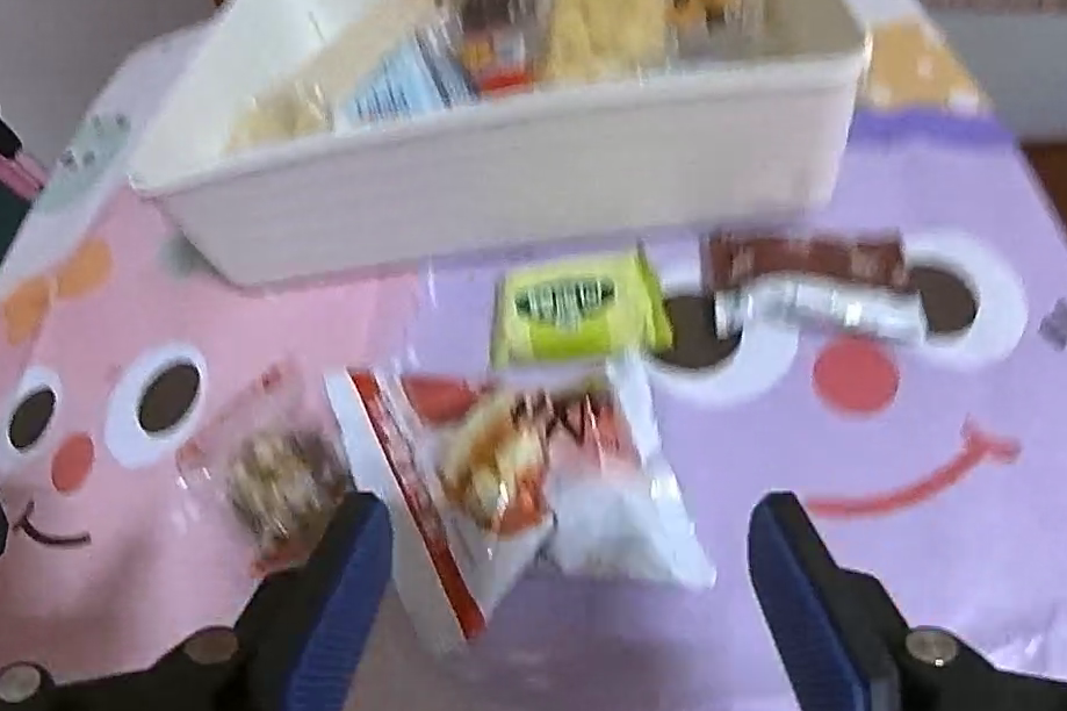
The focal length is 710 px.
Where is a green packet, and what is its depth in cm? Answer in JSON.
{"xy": [578, 310], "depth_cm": 26.8}
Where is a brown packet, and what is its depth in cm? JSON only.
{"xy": [812, 285], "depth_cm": 25.3}
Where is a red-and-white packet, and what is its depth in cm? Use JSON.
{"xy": [519, 461], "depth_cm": 19.5}
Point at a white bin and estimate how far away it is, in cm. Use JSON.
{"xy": [519, 181], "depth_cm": 26.9}
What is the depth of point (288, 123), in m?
0.342
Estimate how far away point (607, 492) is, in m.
0.199
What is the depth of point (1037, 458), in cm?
21.2
